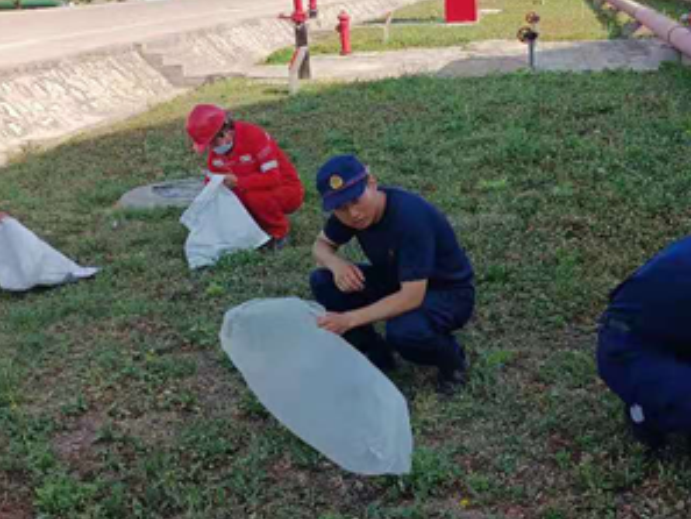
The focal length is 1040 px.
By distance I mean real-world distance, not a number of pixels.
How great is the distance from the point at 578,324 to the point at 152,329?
1.96 m

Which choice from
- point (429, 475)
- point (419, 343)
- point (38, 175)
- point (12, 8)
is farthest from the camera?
point (12, 8)

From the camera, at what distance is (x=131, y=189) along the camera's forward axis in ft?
25.8

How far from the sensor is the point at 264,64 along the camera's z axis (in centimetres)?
1800

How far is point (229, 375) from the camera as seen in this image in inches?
170

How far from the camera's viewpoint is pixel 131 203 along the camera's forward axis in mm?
7308

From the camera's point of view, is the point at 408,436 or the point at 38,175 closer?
the point at 408,436

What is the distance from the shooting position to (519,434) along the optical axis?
3629 mm

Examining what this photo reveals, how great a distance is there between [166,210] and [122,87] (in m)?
7.75

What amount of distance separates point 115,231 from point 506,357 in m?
3.32

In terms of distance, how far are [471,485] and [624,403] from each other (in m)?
0.65

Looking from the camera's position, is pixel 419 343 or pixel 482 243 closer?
pixel 419 343

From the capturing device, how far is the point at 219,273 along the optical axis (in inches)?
219

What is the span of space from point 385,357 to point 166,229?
9.03 feet

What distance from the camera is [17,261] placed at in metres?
5.48

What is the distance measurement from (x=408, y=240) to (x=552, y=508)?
1.12 metres

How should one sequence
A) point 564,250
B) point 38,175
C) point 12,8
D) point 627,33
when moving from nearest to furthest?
1. point 564,250
2. point 38,175
3. point 627,33
4. point 12,8

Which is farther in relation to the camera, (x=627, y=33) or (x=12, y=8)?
(x=12, y=8)

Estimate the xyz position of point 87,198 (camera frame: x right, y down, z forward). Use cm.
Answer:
(-192, -45, 771)

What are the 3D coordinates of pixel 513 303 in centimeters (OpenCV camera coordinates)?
(78, 20, 481)

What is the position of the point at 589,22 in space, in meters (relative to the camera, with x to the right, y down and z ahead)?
(4.91, -4.77, 20.64)

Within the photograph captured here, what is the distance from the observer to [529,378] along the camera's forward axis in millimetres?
4060

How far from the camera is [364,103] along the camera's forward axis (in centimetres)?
1083
